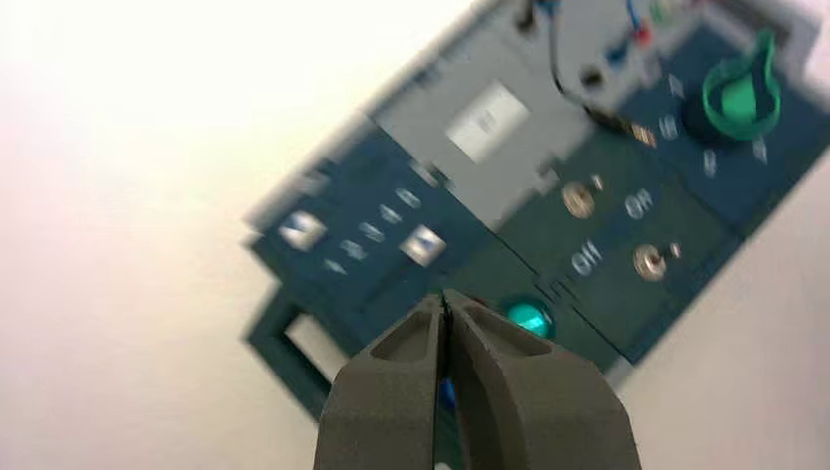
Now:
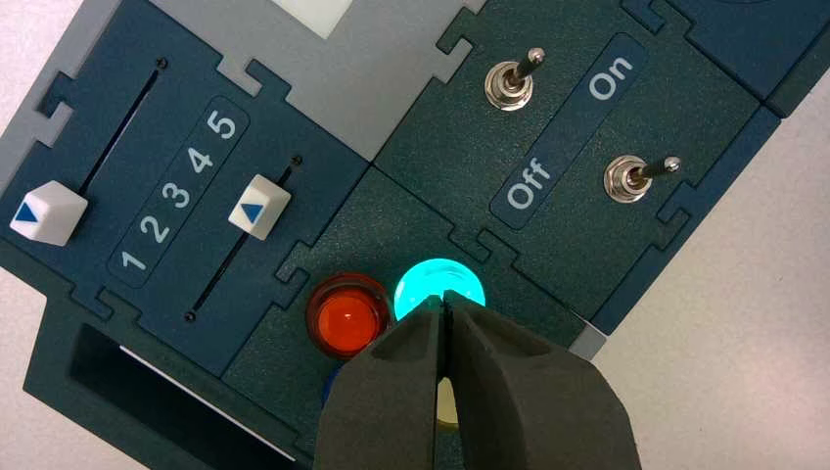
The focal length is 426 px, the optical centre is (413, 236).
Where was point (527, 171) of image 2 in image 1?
[586, 249]
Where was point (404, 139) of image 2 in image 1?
[513, 220]
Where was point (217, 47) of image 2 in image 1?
[413, 156]
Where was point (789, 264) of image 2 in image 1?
[778, 363]
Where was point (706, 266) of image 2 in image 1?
[711, 355]
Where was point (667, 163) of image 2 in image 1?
[672, 248]
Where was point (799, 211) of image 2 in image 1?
[781, 323]
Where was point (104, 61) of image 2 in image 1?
[350, 155]
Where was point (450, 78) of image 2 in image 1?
[543, 191]
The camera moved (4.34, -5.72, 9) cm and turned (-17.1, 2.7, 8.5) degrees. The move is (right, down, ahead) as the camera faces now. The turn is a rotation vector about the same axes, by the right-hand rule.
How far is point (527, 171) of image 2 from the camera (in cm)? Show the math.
In image 1: (586, 249)
Lens distortion: small
With the camera's turn undone = (586, 249) rotated by (17.1, -2.7, -8.5) degrees = (561, 95)
Disparity in y = 95 - 171 = -76 px
Pixels from centre = 95 - 236 = -141 px
Depth = (focal length * move down - pixels from centre * move ahead) / disparity = (426 * (-5.72) - (-141) * 9) / (-76) = (-2436.72 - (-1269)) / (-76) = -1167.72 / (-76) = 15.4 cm
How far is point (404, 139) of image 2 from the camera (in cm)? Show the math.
In image 1: (513, 220)
Lens distortion: small
With the camera's turn undone = (513, 220) rotated by (17.1, -2.7, -8.5) degrees = (484, 74)
Disparity in x = 484 - 404 = 80 px
Pixels from centre = 484 - 413 = 71 px
Depth = (focal length * move right - pixels from centre * move ahead) / disparity = (426 * 4.34 - 71 * 9) / 80 = (1848.84 - 639) / 80 = 1209.84 / 80 = 15.1 cm
